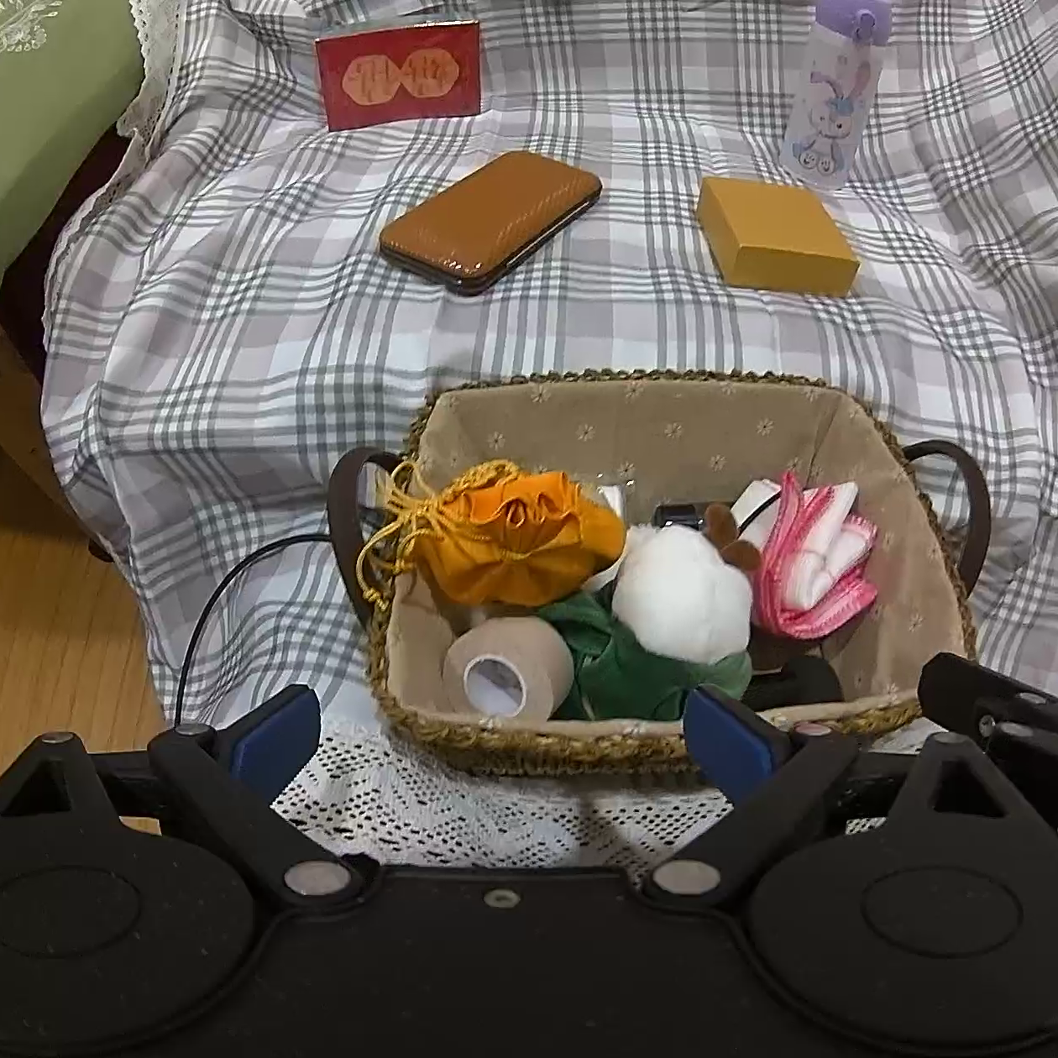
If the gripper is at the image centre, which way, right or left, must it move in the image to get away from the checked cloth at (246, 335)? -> right
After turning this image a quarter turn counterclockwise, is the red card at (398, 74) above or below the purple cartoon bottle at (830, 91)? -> below
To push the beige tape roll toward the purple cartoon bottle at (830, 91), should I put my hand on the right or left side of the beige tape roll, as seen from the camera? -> left
